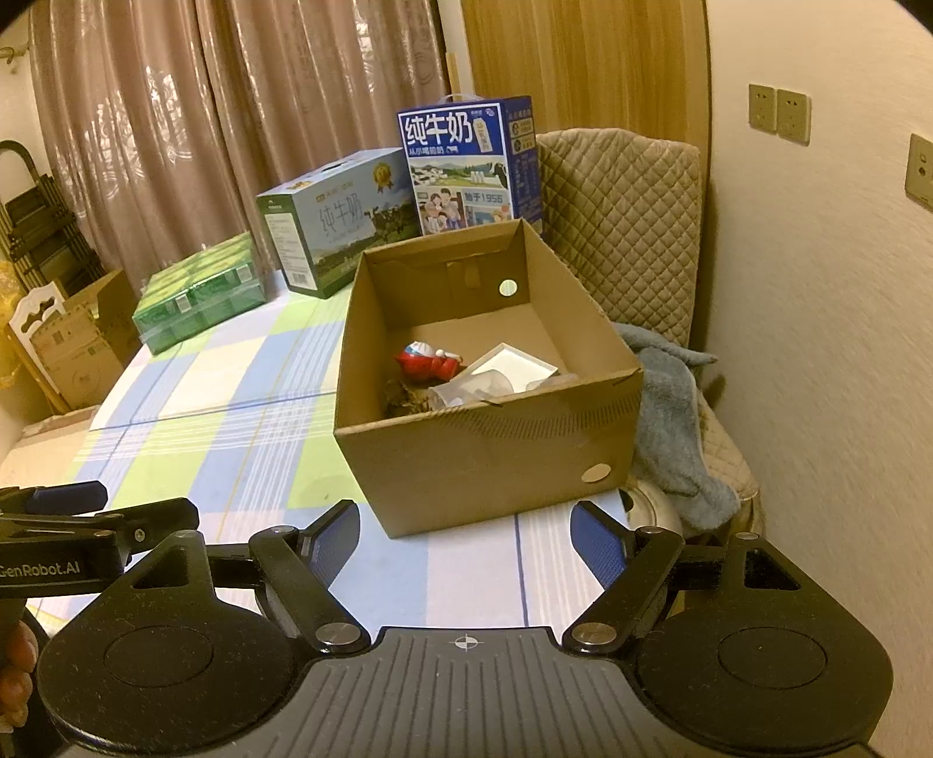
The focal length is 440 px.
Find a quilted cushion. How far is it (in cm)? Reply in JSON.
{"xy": [620, 196], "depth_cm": 74.7}
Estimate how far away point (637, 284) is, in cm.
85.2
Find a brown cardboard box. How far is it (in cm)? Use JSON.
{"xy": [477, 462], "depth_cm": 30.7}
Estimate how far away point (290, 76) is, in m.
1.20
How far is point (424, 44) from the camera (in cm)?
115.0
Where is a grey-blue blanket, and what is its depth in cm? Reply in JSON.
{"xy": [669, 459], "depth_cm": 70.9}
